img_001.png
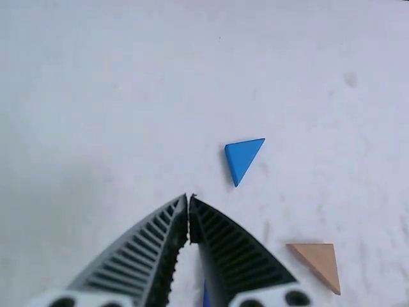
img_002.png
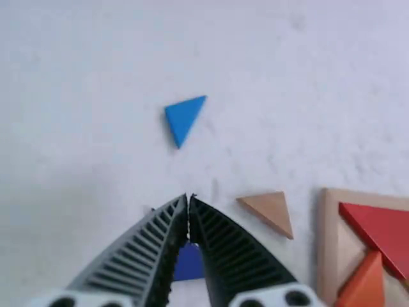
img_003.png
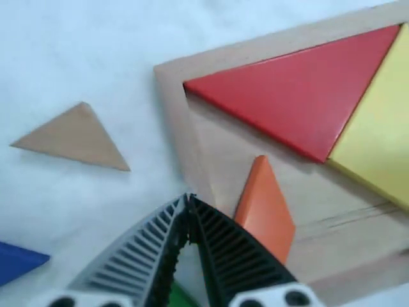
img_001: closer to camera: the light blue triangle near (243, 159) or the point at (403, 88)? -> light blue triangle near (243, 159)
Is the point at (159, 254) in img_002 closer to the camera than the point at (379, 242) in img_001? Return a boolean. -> True
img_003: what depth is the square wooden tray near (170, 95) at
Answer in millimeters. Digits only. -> 125
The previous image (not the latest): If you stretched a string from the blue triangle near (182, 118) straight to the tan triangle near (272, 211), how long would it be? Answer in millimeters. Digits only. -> 90
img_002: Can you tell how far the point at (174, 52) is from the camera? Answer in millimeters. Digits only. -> 232
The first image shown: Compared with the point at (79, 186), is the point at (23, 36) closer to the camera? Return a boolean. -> False
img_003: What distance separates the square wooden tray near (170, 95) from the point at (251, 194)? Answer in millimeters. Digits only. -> 56
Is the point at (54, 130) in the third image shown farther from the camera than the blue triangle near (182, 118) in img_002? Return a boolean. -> False
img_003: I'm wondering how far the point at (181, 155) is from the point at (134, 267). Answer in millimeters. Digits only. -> 53
